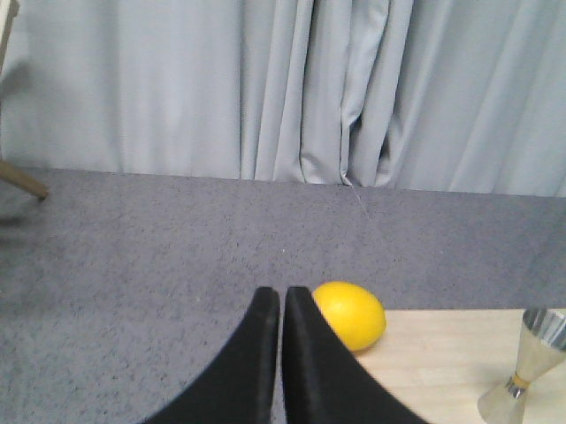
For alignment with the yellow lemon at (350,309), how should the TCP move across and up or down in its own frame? It's 69mm right and 183mm down.
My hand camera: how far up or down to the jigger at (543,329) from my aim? Jog 171mm down.
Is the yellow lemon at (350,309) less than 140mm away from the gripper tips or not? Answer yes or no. No.
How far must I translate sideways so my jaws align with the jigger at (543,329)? Roughly 228mm right.
